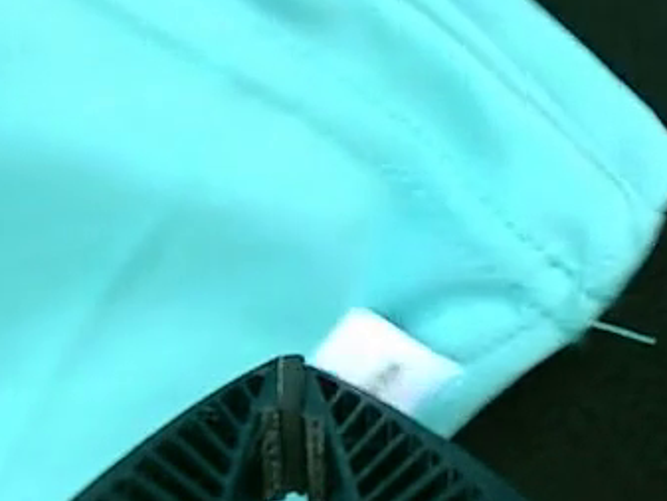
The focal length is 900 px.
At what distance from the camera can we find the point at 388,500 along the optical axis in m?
0.100

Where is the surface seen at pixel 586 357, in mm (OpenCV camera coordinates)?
(40, 17, 140)

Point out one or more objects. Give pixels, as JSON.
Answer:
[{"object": "small white tag", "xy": [382, 367]}, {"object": "turquoise shirt", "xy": [64, 197]}]

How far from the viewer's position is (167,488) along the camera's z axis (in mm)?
101

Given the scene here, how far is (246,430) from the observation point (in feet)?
0.371

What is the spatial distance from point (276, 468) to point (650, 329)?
62mm

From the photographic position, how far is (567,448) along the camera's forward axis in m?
0.146

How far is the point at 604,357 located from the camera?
140mm

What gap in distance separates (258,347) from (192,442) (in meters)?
0.030

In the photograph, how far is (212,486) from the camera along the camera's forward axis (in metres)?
0.103

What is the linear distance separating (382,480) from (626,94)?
0.207ft

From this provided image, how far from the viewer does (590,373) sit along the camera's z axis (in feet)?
0.462

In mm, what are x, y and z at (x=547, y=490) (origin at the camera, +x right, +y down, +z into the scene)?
(36, 40, 149)

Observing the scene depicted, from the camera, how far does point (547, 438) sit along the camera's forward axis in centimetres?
14.5
